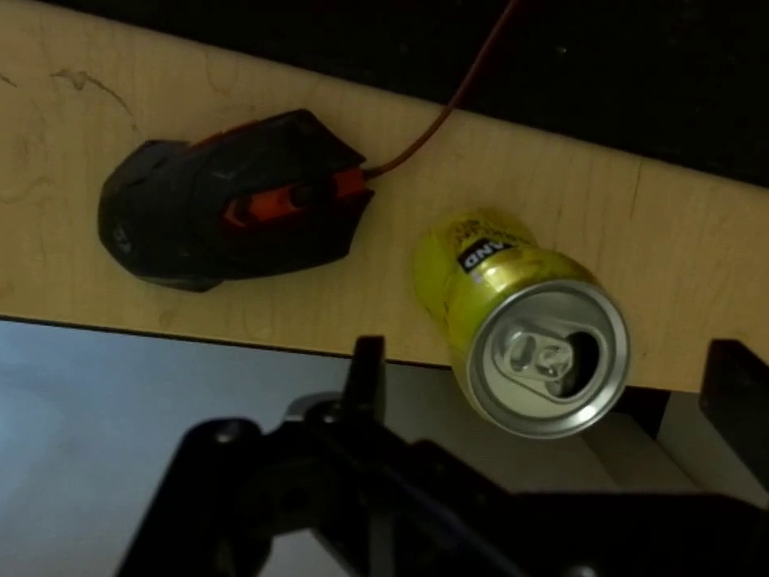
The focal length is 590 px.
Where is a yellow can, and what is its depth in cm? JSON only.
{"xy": [515, 320], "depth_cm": 17.0}
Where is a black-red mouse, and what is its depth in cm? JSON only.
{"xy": [239, 209], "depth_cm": 22.7}
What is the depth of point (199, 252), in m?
0.23
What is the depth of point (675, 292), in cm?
30.9
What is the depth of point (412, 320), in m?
0.29
